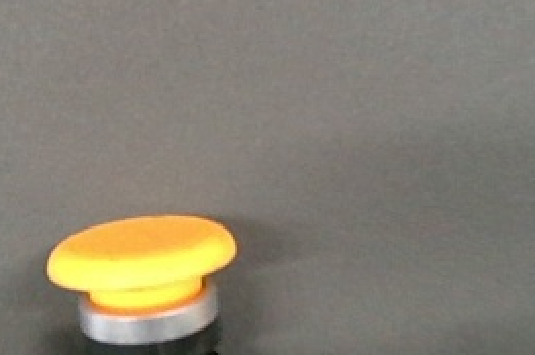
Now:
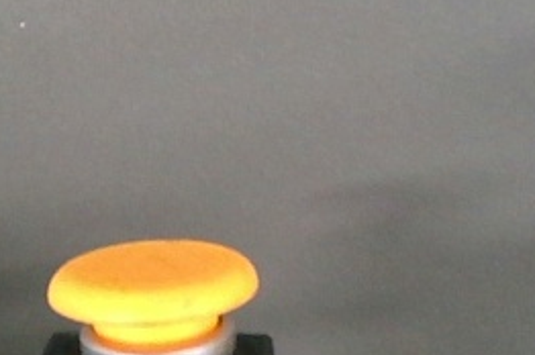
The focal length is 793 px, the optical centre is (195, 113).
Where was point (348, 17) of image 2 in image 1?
[356, 43]
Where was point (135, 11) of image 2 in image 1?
[55, 21]
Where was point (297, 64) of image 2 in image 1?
[282, 106]
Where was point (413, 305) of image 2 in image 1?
out of view
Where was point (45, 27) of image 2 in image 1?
out of view
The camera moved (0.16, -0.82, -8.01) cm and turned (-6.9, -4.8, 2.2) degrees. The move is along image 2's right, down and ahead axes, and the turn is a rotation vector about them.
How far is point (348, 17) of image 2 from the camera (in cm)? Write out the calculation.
Match in image 1: (356, 43)
Lens distortion: small
Corrected for the turn = (356, 43) rotated by (6.9, 4.8, -2.2) degrees = (426, -65)
Disparity in y = -65 - 17 = -82 px
Pixels from centre = -65 - 113 = -178 px
Depth = (focal length * move down - pixels from centre * move ahead) / disparity = (793 * (-0.82) - (-178) * (-8.01)) / (-82) = (-650.26 - 1425.78) / (-82) = -2076.04 / (-82) = 25.3 cm
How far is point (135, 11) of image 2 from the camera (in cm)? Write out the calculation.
Match in image 1: (55, 21)
Lens distortion: small
Corrected for the turn = (55, 21) rotated by (6.9, 4.8, -2.2) degrees = (115, -72)
Disparity in y = -72 - 11 = -83 px
Pixels from centre = -72 - 113 = -185 px
Depth = (focal length * move down - pixels from centre * move ahead) / disparity = (793 * (-0.82) - (-185) * (-8.01)) / (-83) = (-650.26 - 1481.85) / (-83) = -2132.11 / (-83) = 25.7 cm
